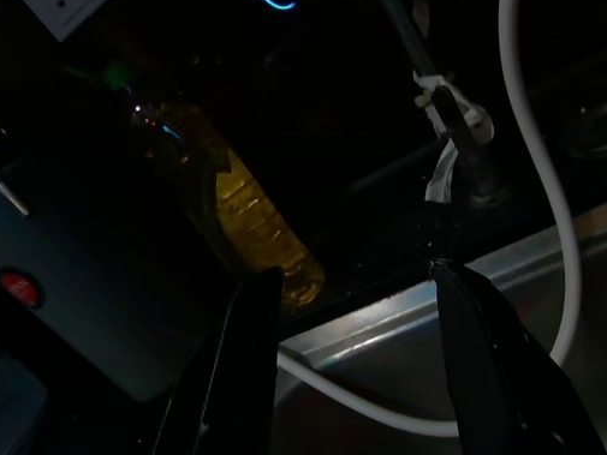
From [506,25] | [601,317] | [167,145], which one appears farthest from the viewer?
[167,145]

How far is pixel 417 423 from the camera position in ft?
1.23

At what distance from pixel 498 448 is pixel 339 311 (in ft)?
1.17

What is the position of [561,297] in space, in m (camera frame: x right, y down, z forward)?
(0.189, 0.051, 0.351)

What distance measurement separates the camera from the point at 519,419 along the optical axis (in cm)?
6.5

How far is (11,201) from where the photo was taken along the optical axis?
0.30 metres

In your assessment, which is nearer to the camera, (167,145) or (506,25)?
(506,25)

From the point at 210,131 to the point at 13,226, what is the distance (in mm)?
174

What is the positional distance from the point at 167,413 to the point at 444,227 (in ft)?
1.22

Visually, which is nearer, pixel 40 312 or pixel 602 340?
pixel 602 340

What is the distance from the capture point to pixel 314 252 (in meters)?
0.46

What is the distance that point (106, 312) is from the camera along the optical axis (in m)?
0.43

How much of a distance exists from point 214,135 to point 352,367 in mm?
226

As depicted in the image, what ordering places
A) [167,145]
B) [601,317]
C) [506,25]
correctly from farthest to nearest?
[167,145] → [601,317] → [506,25]

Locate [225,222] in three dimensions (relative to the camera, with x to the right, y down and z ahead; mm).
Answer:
(-72, -5, 449)

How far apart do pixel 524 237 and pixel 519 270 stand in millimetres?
25

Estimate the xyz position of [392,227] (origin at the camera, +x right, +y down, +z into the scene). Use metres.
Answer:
(0.084, -0.001, 0.456)

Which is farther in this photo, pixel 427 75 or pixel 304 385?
pixel 304 385

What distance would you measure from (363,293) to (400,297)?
3.4cm

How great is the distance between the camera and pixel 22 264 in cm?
40.7

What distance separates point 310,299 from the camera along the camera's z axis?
0.45 metres

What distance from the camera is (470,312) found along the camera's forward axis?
0.279 feet

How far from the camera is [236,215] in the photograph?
44.1 centimetres
